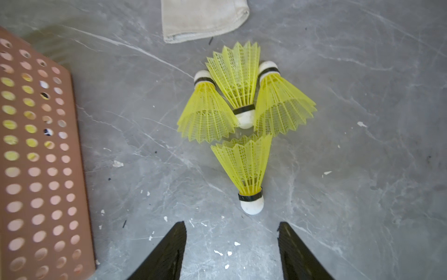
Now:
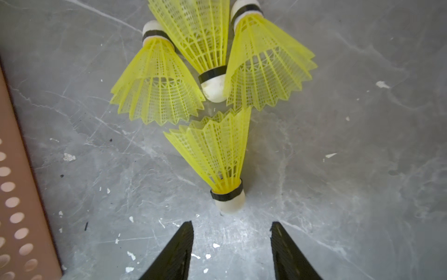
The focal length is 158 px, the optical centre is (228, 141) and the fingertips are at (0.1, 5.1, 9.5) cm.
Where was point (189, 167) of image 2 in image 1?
[219, 177]
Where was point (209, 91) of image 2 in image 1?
[241, 120]
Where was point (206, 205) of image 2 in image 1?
[230, 209]
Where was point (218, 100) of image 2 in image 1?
[246, 127]
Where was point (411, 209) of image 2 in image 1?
[389, 217]
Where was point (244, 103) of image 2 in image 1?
[264, 130]
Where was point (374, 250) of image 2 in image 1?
[364, 250]
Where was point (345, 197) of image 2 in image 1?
[339, 205]
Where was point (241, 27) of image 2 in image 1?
[266, 81]
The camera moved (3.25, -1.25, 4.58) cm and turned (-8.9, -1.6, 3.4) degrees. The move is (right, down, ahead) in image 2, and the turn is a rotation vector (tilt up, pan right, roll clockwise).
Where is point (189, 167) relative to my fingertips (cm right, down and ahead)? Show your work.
In image 1: (219, 177)
Lens distortion: small
Corrected for the turn = (219, 177) rotated by (8.9, 1.6, -3.4) degrees = (225, 152)
Parallax in x = 225 - 189 = 36 px
Pixels from centre = 225 - 228 = -3 px
Depth = (focal length × move right - pixels from centre × move ahead) / parallax = (158 × 3.25 - (-3) × 4.58) / 36 = (513.5 - (-13.74)) / 36 = 527.24 / 36 = 14.6 cm
Right of the camera = (x - centre x) × depth / focal length = (189 - 228) × 14.6 / 158 = -3.6 cm
Down from the camera = (y - centre y) × depth / focal length = (167 - 141) × 14.6 / 158 = 2.4 cm
From the fingertips = (right, down, depth) - fingertips = (-3.6, 2.4, 14.6) - (0.1, 5.1, 9.5) = (-3.7, -2.7, 5.1) cm
Would the fingertips close on that exact spot? no
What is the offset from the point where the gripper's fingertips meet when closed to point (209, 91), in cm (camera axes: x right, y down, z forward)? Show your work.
In image 1: (241, 120)
Lens distortion: small
Corrected for the turn = (241, 120) rotated by (8.9, 1.6, -3.4) degrees = (244, 93)
Parallax in x = 244 - 209 = 35 px
Pixels from centre = 244 - 228 = 16 px
Depth = (focal length × move right - pixels from centre × move ahead) / parallax = (158 × 3.25 - 16 × 4.58) / 35 = (513.5 - 73.28) / 35 = 440.22 / 35 = 12.6 cm
Right of the camera ≈ -1.5 cm
Down from the camera ≈ -3.7 cm
From the fingertips = (right, down, depth) - fingertips = (-1.5, -3.7, 12.6) - (0.1, 5.1, 9.5) = (-1.6, -8.8, 3.1) cm
Would the fingertips close on that exact spot? no
